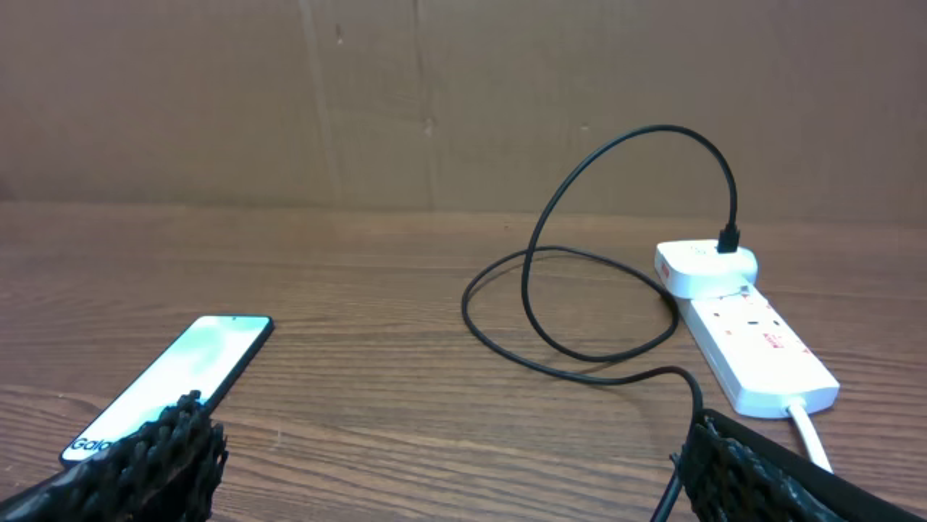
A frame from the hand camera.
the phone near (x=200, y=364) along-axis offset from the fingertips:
23 centimeters
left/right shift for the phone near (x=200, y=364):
Left by 21 centimeters
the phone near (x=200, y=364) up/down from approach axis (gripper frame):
Down by 16 centimeters
